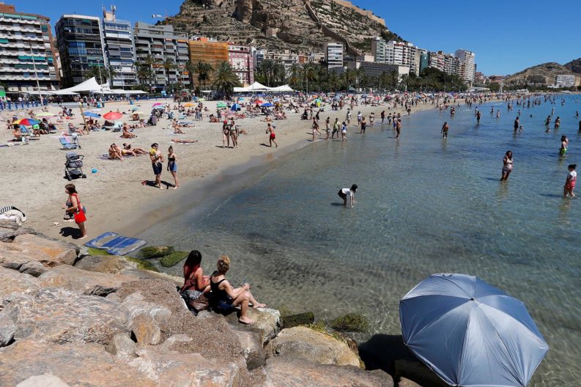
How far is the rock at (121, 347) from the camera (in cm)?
383.8
